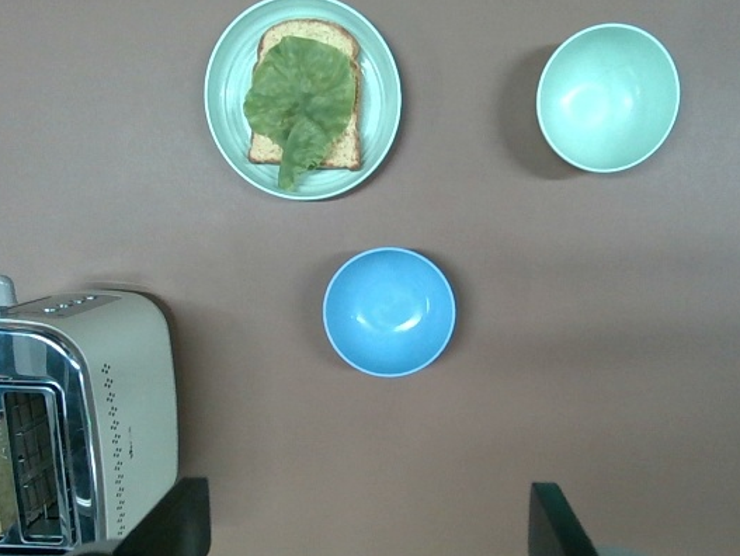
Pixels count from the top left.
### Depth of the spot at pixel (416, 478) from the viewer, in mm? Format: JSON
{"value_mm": 634}

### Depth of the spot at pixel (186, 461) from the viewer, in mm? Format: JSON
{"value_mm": 654}

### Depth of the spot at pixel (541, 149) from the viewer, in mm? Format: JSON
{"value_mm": 572}

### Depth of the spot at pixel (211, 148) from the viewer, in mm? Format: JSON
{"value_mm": 600}

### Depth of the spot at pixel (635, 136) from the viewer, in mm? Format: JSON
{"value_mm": 536}

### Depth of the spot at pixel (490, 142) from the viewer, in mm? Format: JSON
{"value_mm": 576}

